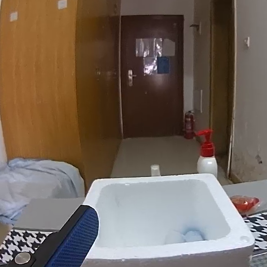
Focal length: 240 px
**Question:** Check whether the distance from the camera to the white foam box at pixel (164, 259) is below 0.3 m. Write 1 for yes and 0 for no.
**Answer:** 1

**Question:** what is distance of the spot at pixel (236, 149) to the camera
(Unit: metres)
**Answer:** 2.078 m or so.

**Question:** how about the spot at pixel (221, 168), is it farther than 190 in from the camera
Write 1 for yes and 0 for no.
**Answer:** 0

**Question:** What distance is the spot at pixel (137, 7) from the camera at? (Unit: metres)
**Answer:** Roughly 3.617 m from the viewpoint.

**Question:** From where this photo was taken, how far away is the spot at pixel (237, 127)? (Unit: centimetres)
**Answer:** That's 203.3 cm.

